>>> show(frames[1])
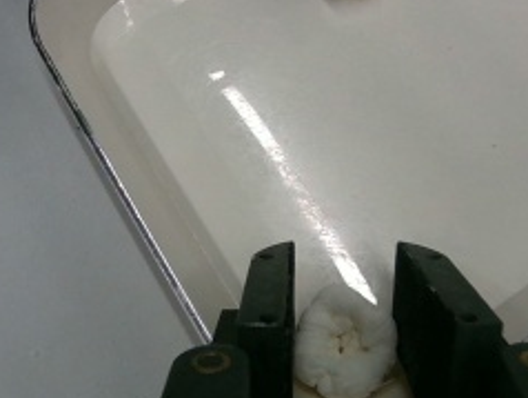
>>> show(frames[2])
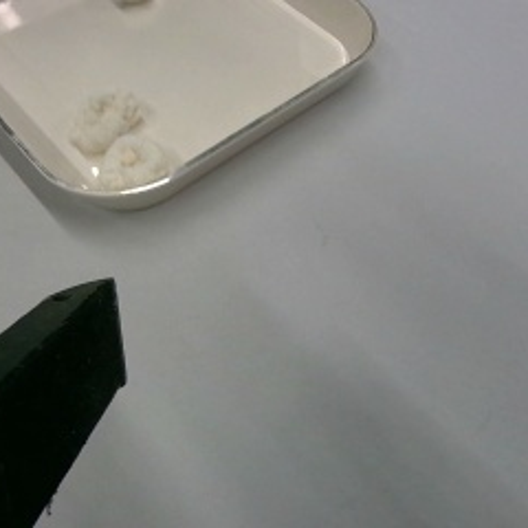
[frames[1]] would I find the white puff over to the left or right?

Right.

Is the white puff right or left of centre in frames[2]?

Left.

